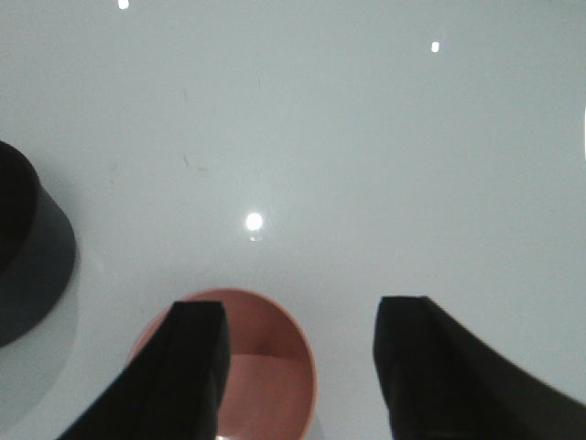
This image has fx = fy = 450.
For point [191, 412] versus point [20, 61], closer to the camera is point [191, 412].
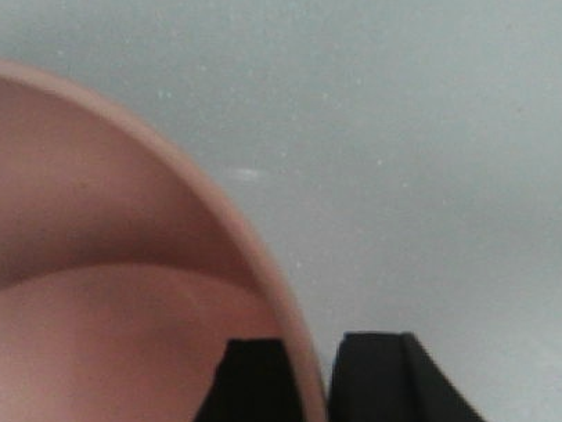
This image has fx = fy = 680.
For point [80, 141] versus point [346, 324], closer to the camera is point [80, 141].
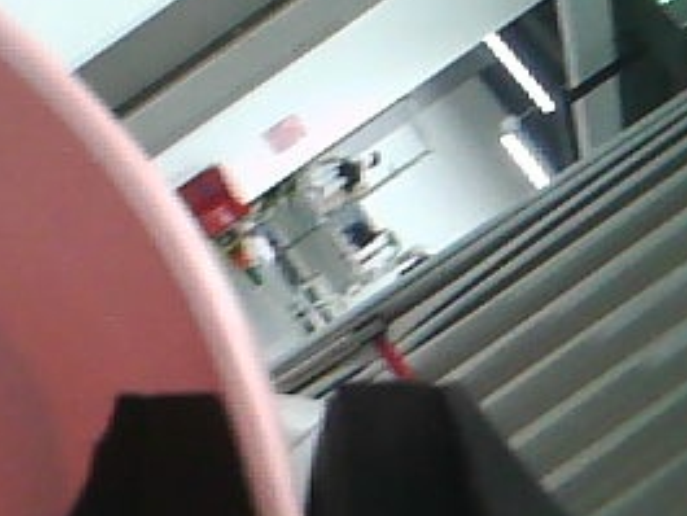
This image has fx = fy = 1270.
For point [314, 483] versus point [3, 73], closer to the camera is point [314, 483].
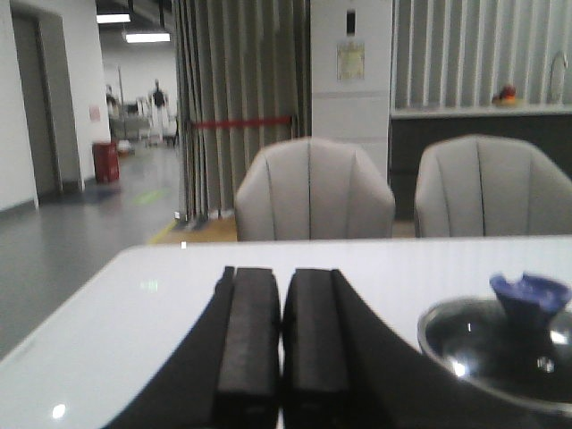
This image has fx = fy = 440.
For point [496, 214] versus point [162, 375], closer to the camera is point [162, 375].
